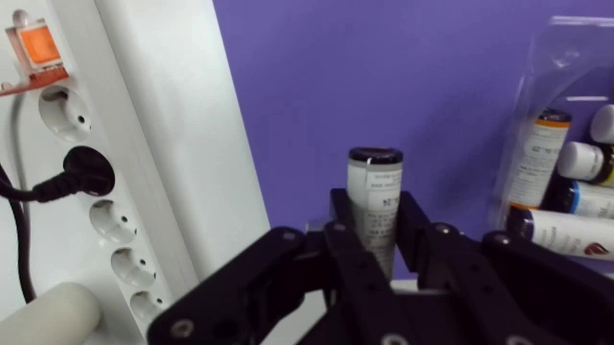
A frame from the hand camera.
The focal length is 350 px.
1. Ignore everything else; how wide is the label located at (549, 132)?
19 millimetres or so.
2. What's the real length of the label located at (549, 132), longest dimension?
I make the label located at (549, 132) about 54 millimetres.
